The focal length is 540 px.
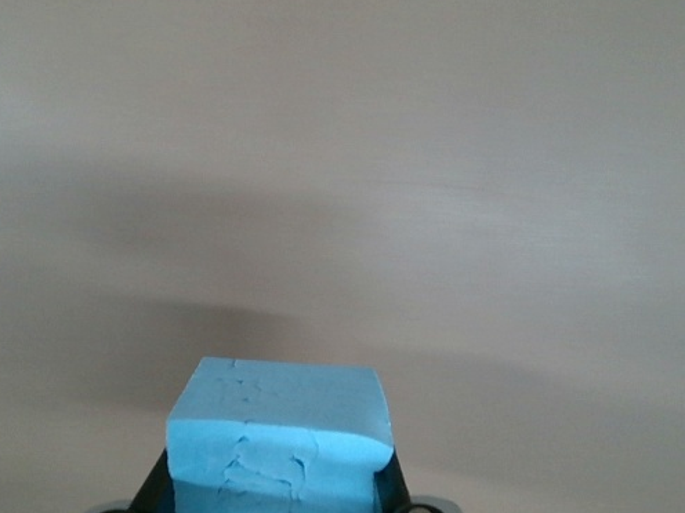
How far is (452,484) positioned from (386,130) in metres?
0.202

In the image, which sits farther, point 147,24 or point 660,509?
point 660,509

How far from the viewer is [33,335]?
0.947ft

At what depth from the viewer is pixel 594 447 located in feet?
0.999

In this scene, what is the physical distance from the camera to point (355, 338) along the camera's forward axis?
0.970 ft

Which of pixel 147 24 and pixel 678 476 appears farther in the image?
pixel 678 476

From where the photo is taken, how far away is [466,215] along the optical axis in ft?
0.959

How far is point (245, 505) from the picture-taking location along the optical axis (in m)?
0.131

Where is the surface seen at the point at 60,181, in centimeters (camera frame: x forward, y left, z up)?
(28.4, 15.4, 4.1)

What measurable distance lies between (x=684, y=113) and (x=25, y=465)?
413 mm

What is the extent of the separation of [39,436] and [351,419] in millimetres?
240

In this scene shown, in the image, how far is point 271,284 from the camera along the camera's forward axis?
0.292 metres

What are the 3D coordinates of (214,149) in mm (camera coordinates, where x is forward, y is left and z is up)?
(285, 69, 57)

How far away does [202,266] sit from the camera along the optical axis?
0.290 metres

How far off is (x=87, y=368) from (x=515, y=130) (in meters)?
0.269

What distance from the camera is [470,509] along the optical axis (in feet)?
1.001
